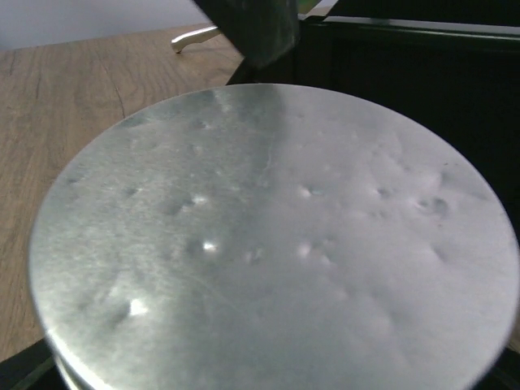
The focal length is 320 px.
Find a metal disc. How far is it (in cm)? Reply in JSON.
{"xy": [266, 237], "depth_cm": 5.1}
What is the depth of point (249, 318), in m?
0.041
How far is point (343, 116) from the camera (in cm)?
7.7
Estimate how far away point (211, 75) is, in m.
0.298
